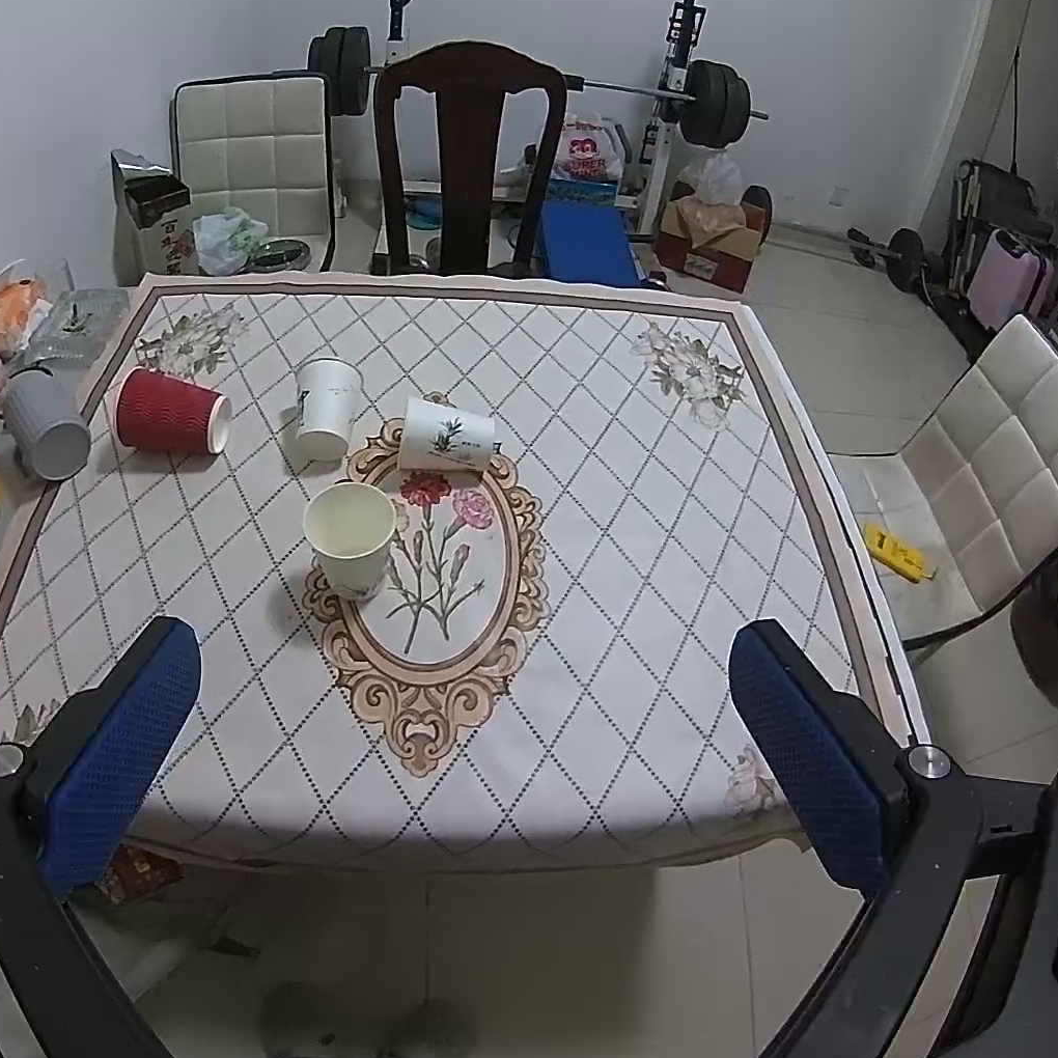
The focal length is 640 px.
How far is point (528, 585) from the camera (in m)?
0.566
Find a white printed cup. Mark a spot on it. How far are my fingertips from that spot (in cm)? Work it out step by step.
Where the fingertips would meet: at (467, 614), depth: about 12.9 cm
White printed cup: at (350, 524), depth: about 51.5 cm
Ahead = object depth - fingertip depth = 51.5 - 12.9 = 38.6 cm
Right of the fingertips: about -9.3 cm
Down from the fingertips: about 3.4 cm
Straight-line distance = sqrt(ahead^2 + right^2 + down^2) = sqrt(38.6^2 + (-9.3)^2 + 3.4^2) = 39.8 cm
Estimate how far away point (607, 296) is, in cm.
89.3
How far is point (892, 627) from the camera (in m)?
0.532
